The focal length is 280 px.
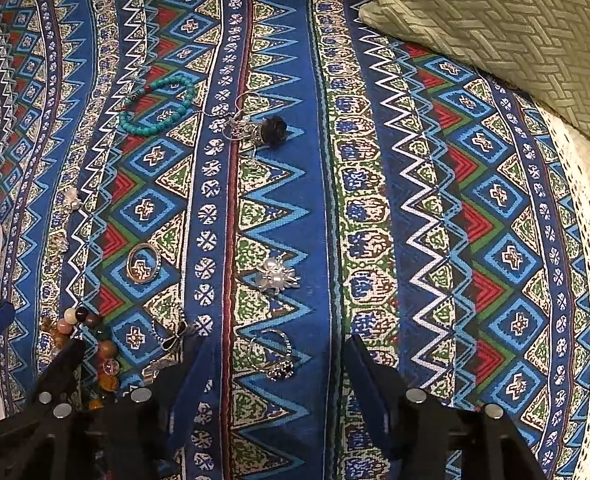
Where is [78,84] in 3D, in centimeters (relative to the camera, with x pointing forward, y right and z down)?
(19.7, -21.7, -17.0)

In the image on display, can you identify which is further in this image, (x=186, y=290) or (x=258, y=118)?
(x=258, y=118)

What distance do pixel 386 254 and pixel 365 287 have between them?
0.064ft

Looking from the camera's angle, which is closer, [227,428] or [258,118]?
[227,428]

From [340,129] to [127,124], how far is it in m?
0.150

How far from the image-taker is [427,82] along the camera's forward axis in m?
0.165

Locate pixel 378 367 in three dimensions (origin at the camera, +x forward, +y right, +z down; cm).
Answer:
(8.8, 3.0, 4.3)

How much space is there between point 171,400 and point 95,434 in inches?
1.08

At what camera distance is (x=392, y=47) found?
0.583 ft

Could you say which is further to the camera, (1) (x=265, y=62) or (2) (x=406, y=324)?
(1) (x=265, y=62)

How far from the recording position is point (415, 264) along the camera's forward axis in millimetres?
131

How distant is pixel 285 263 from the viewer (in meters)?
0.137

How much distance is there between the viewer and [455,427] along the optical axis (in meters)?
0.060

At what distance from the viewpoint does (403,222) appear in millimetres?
138

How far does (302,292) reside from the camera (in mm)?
132

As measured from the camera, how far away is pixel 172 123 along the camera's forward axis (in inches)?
6.63

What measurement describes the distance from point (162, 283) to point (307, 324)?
80 mm

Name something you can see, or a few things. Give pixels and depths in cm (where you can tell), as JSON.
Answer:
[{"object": "dark stone", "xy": [273, 356], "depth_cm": 12.4}, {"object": "turquoise bracelet", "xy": [157, 106]}, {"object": "plain ring", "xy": [143, 261]}, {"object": "green cushion", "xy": [509, 29]}, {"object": "dark pendant", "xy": [273, 132], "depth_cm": 14.5}]
